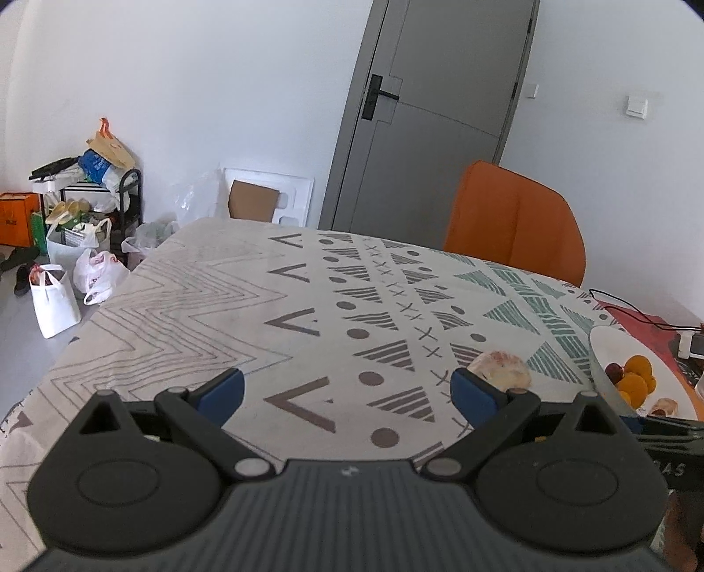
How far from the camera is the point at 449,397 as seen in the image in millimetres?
231

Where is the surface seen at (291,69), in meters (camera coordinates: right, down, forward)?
(-0.271, -1.049, 1.253)

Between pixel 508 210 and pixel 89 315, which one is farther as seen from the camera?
pixel 89 315

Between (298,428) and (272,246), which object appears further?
(272,246)

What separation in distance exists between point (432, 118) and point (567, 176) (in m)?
0.724

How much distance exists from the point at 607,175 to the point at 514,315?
1.021m

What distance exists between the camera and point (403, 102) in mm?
1384

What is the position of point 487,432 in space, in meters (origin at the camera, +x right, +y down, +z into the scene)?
(0.035, 0.035, 0.072)

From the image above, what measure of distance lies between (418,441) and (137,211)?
5.909ft

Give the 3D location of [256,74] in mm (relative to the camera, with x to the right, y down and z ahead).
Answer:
(-435, -1033, 1240)

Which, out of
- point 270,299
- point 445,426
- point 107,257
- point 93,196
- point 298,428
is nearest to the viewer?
point 298,428

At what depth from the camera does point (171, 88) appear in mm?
1190

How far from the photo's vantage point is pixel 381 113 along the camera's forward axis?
140.6 centimetres

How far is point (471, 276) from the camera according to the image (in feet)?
1.429

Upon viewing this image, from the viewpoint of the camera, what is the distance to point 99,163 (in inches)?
44.73

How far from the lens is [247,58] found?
118.8 centimetres

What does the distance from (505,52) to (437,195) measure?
94.0 cm

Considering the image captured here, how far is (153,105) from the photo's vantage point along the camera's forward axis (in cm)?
121.4

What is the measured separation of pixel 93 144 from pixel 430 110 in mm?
1713

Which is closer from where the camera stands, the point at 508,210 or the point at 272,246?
the point at 272,246

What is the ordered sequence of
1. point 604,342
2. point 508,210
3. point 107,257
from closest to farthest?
point 604,342 → point 508,210 → point 107,257

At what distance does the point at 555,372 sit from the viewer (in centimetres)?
28.2

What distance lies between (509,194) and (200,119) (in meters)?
1.399
